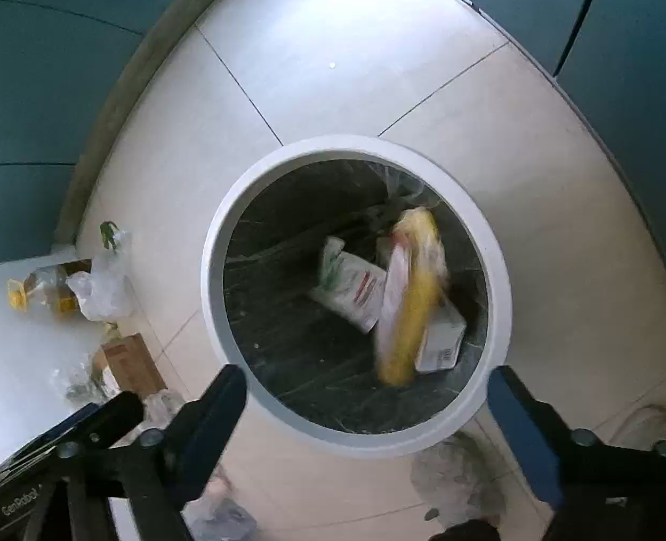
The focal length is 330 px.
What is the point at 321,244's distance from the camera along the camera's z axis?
0.316 metres

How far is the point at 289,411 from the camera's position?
249 millimetres

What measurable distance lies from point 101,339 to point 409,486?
3.172 ft

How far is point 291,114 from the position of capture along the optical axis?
0.452m

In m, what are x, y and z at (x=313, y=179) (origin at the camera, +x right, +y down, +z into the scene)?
(-0.016, -0.071, 0.253)

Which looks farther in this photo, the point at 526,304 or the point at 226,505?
the point at 226,505

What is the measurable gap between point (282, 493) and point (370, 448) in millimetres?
544

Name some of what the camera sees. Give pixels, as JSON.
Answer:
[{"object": "white box", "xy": [443, 341]}, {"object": "green-white carton", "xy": [350, 285]}, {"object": "blurred yellow packet", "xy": [414, 301]}]

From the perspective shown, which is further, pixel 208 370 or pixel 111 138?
pixel 111 138

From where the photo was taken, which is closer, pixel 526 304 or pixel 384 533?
pixel 526 304

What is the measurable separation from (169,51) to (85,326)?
83.1cm

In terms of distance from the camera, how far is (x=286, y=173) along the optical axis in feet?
0.753

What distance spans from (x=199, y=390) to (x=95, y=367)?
31.7 centimetres

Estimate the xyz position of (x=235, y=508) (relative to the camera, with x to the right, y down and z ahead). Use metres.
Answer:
(-0.285, 0.644, 0.707)

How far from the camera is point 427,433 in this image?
7.59 inches

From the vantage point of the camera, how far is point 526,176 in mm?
326

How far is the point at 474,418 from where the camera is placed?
0.396 meters

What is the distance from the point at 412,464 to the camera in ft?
1.456
